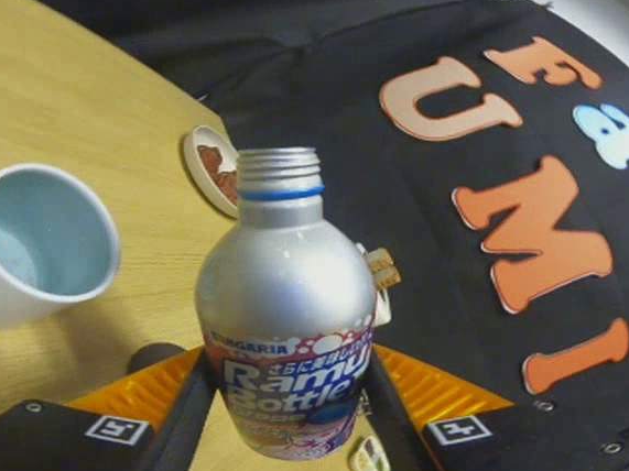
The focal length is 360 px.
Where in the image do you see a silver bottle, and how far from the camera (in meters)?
(286, 289), 0.102 meters

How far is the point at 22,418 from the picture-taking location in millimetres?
60

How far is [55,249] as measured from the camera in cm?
15.8

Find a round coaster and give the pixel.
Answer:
(212,166)

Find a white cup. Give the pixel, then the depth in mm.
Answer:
(24, 248), 158 mm

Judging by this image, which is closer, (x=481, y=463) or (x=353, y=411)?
(x=481, y=463)

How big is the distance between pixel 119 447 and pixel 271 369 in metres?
0.056

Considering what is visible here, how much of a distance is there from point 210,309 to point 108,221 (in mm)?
82

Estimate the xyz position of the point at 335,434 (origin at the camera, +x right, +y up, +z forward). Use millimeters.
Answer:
(11, -97, 133)

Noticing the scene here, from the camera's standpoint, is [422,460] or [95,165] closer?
[422,460]

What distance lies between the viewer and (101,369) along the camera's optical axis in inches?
8.05

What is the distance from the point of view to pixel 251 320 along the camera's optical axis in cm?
10.2

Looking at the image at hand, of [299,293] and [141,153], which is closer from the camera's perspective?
[299,293]

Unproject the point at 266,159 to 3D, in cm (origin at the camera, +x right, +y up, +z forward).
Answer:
(-1.4, 2.6, 10.4)

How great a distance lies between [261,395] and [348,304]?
49 mm

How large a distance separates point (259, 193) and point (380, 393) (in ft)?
0.289

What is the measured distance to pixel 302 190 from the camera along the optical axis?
0.351ft

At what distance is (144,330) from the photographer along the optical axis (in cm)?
26.8

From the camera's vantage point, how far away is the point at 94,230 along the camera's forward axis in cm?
14.8

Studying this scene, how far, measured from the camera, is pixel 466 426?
0.077 metres
